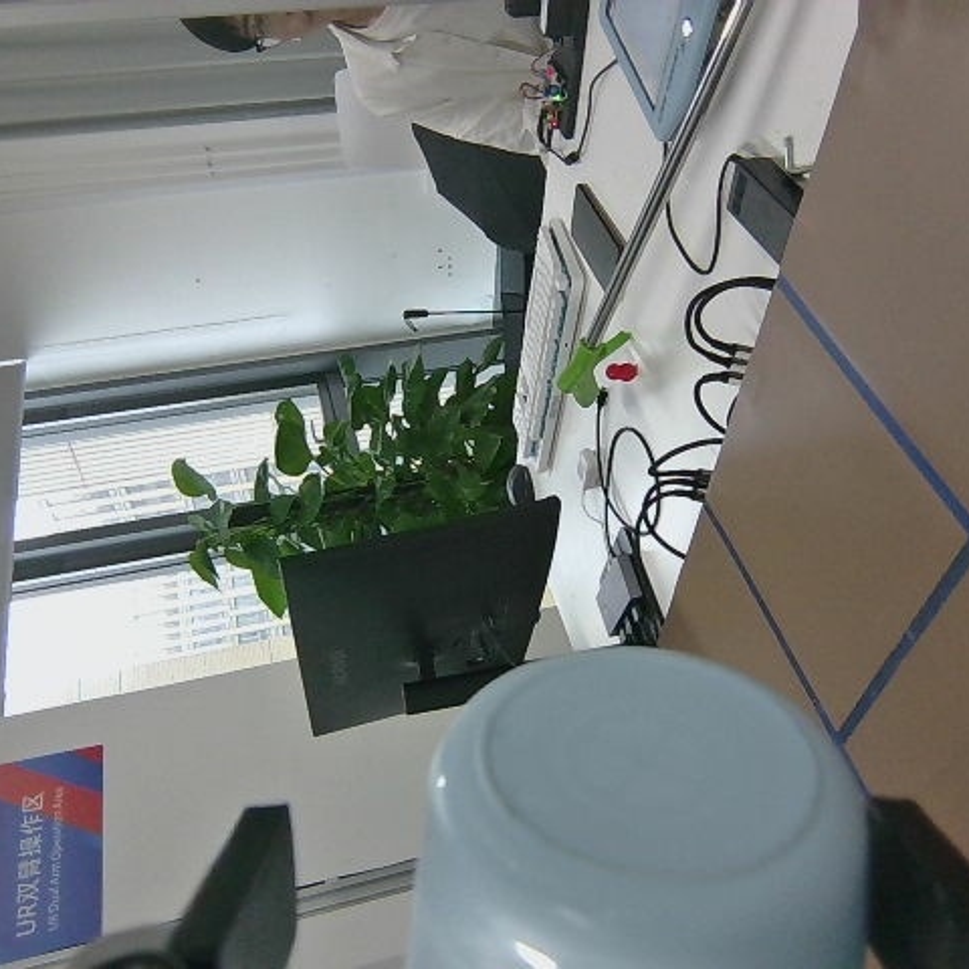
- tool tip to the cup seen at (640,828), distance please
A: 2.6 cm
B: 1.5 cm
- A
